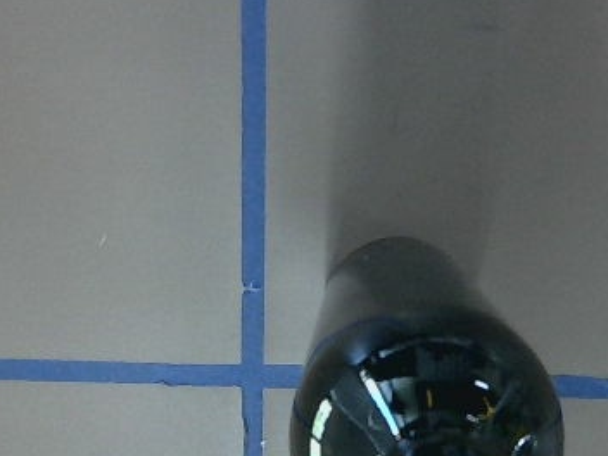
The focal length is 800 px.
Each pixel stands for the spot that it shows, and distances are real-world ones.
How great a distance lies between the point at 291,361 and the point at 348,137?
103mm

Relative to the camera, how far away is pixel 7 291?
14.28 inches

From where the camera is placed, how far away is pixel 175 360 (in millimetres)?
362

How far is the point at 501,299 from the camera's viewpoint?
0.349 m

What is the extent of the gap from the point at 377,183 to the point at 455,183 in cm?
3.4

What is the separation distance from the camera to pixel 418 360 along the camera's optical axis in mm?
192

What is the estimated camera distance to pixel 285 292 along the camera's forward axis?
35.5cm

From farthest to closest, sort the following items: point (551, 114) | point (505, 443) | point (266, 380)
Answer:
point (266, 380)
point (551, 114)
point (505, 443)

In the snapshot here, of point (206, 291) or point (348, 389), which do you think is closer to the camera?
point (348, 389)

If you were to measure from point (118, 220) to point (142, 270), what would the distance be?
0.023 metres

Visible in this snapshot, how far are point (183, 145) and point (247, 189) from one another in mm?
32

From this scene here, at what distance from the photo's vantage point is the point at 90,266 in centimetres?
35.9

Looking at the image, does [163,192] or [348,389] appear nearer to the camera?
[348,389]

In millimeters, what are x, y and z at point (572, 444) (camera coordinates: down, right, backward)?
(101, 125, -356)

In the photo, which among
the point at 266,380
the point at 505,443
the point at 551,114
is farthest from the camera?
the point at 266,380

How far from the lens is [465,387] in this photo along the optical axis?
186 mm

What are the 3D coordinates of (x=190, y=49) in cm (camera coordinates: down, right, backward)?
(-7.3, -4.5, -34.3)

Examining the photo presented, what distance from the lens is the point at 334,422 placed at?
195 millimetres

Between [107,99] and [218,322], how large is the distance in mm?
104

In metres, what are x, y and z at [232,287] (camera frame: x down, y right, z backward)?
(0.026, -0.031, -0.356)

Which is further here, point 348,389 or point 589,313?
point 589,313

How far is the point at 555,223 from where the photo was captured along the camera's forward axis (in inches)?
13.48

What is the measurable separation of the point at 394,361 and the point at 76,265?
0.204 meters
